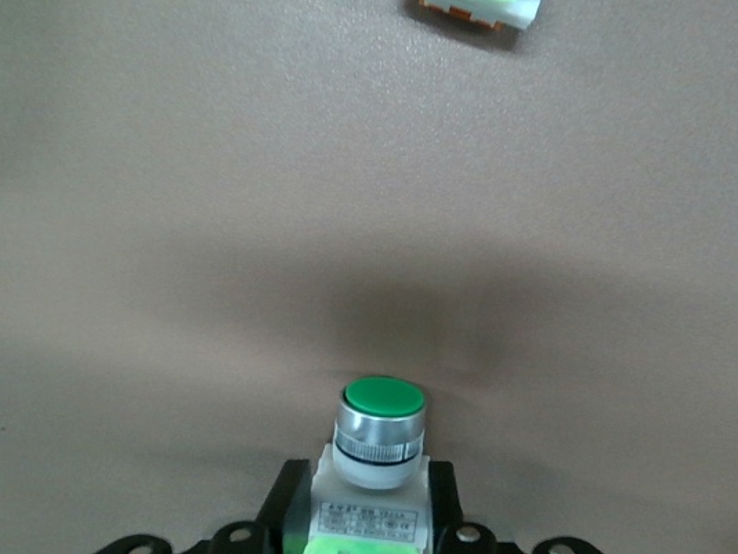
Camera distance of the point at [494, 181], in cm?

15.2 cm

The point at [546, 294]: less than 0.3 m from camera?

yes

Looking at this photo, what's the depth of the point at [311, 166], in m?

0.155 m

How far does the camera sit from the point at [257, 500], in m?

0.186 m

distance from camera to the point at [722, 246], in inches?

5.9 in

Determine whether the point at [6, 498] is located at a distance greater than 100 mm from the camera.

yes

